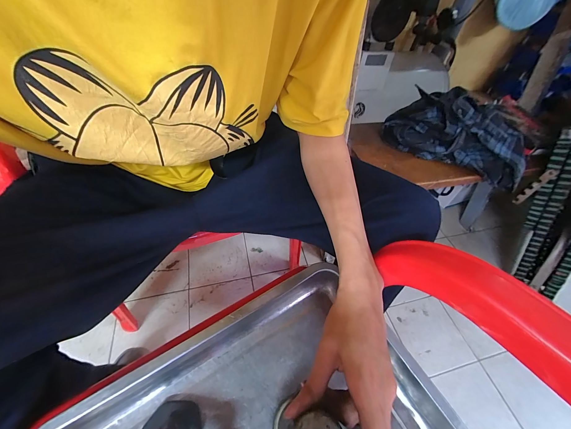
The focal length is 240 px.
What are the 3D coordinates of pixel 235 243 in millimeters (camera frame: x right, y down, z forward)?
(-186, 107, 890)

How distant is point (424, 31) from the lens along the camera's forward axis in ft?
3.075

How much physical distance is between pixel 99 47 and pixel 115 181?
245mm

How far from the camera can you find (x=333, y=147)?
1.095ft

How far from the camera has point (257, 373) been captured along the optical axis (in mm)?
305

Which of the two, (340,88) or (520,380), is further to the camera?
(520,380)

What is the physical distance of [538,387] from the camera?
666 mm

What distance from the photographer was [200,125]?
0.851 feet

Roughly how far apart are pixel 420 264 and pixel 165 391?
0.327 metres

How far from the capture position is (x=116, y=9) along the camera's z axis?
16.8 cm

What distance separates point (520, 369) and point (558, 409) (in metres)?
0.111

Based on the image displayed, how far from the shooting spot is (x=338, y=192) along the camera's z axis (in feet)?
1.008

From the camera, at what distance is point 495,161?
0.548 m

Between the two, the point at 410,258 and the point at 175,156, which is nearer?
the point at 410,258

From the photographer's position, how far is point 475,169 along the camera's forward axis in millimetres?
570

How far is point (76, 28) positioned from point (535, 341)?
15.67 inches

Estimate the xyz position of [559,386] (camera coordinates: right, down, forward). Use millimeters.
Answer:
(206, 129, 180)

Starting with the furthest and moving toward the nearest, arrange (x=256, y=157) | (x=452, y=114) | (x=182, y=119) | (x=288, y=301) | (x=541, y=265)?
(x=541, y=265) > (x=452, y=114) > (x=256, y=157) > (x=288, y=301) > (x=182, y=119)

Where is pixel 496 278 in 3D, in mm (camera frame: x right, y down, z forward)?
(183, 55, 208)

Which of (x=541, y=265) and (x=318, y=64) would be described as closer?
(x=318, y=64)

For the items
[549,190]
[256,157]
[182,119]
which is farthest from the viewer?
[549,190]

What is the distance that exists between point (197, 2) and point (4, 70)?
146 millimetres

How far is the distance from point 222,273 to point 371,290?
0.646m
